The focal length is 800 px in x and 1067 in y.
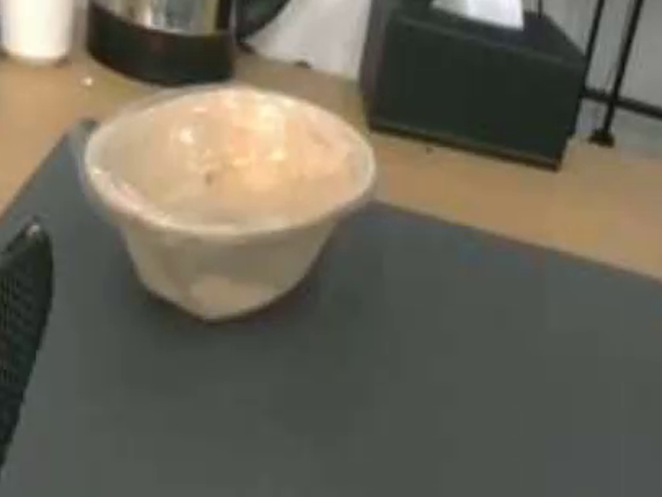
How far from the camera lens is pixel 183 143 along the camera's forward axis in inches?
20.96

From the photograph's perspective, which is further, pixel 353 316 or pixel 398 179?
pixel 398 179

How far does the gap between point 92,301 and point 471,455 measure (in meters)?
0.224

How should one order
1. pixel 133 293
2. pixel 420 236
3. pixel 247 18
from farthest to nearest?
pixel 247 18 → pixel 420 236 → pixel 133 293

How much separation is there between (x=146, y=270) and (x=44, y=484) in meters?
0.122

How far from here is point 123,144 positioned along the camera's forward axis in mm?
483

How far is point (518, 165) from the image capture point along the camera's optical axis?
0.799 m

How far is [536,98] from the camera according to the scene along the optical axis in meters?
0.778

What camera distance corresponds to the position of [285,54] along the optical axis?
0.885 meters

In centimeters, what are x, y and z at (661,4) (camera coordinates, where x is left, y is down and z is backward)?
(-118.7, -66.0, -286.7)

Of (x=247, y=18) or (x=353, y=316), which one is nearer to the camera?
(x=353, y=316)

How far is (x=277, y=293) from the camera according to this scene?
1.606 feet

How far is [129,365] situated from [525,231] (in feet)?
1.230

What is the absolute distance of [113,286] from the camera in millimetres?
483

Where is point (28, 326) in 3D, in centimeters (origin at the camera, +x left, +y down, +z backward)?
(4.2, 0.8, -11.1)

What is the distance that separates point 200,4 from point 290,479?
0.435 metres

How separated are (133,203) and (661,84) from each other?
2905 mm

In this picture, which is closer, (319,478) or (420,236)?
(319,478)

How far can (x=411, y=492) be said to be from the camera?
1.352 feet

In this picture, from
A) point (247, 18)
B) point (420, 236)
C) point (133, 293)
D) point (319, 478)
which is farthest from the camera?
point (247, 18)

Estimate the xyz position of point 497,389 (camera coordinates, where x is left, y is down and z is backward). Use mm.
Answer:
(-101, 64, -499)

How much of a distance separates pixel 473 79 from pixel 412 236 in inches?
7.67

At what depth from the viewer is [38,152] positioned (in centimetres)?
58.8
